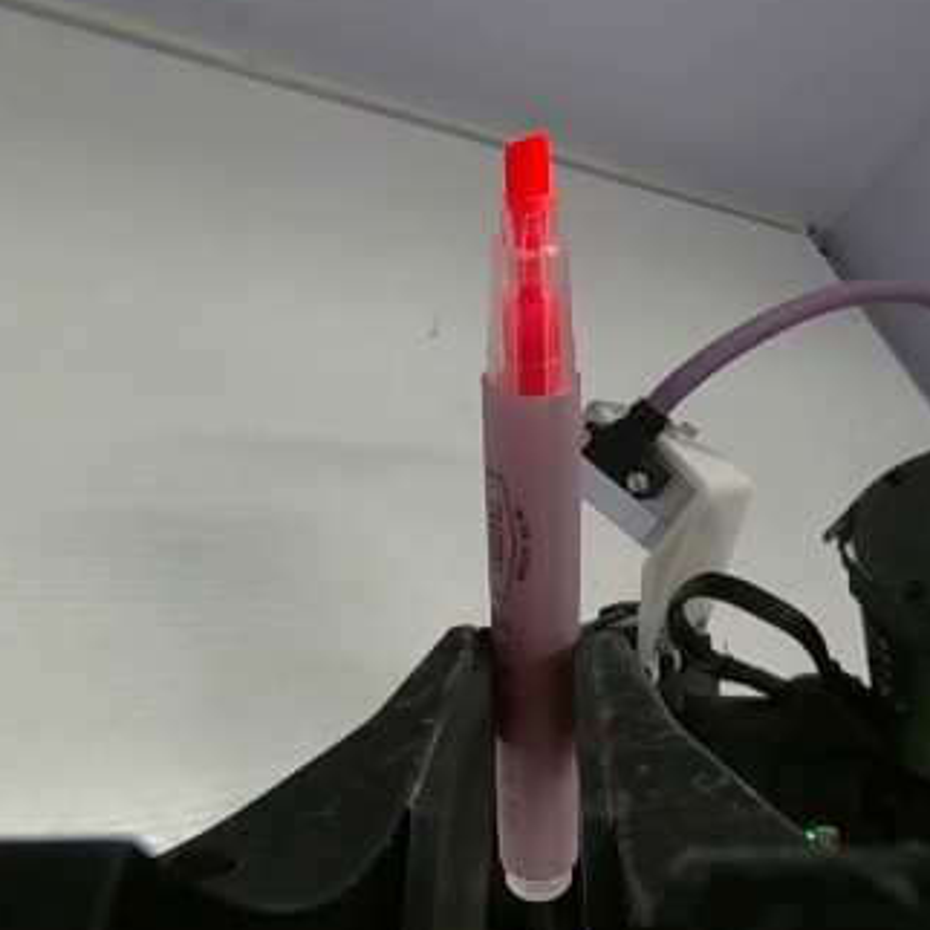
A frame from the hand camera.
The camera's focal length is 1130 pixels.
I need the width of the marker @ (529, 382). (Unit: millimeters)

10

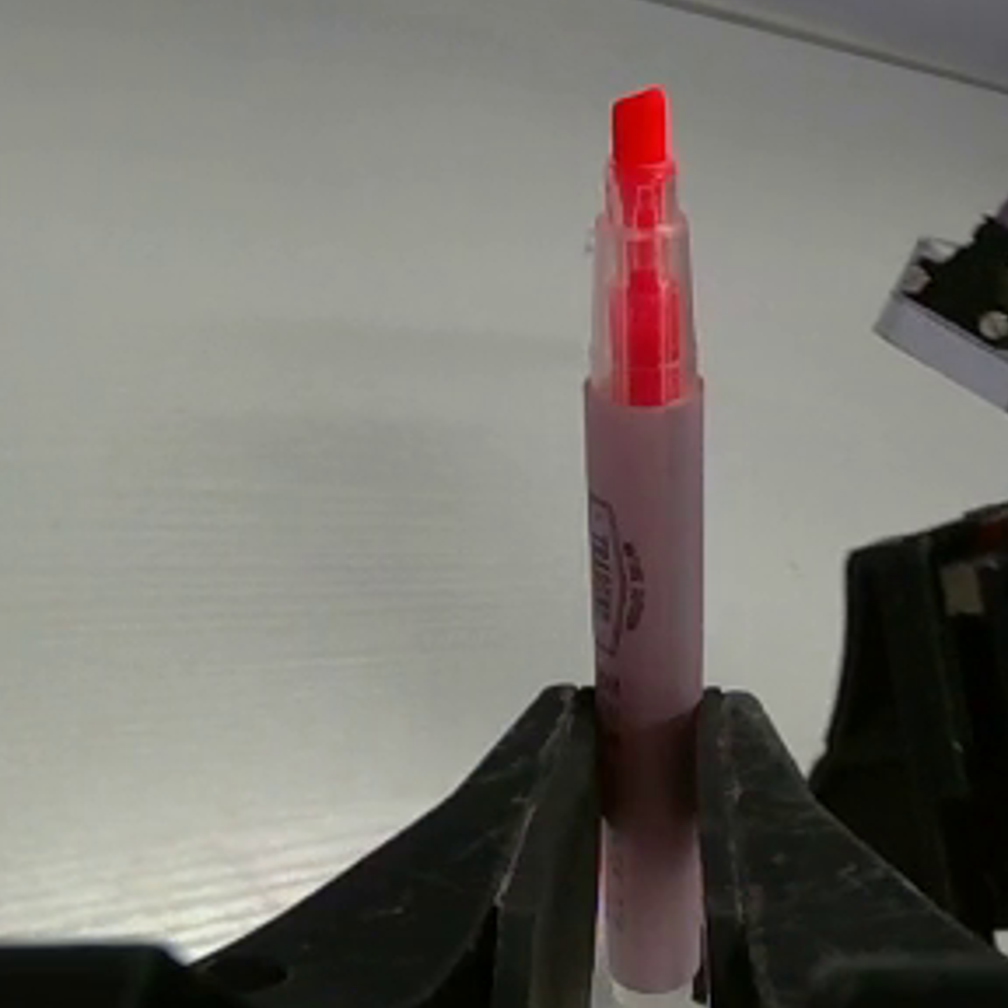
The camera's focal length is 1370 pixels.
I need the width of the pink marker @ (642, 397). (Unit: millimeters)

10

